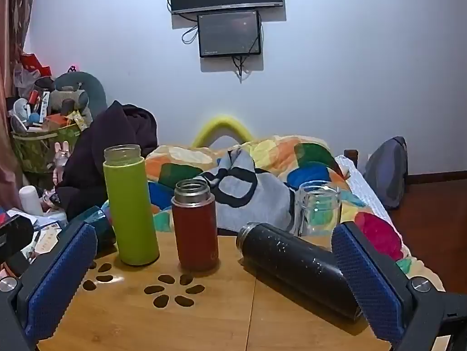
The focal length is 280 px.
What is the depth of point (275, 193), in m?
0.67
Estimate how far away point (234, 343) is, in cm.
24.6
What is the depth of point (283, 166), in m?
1.01
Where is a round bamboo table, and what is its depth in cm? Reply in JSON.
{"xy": [218, 334], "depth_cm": 26.0}
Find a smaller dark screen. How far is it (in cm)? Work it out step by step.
Location: (229, 34)
Endpoints: (198, 35), (259, 32)
Apparent size = √((259 - 198)² + (35 - 32)²) = 61 px
Real size ≈ 39.1 cm
Depth = focal length × real size / apparent size = 280 × 39.1 / 61 = 179.5 cm
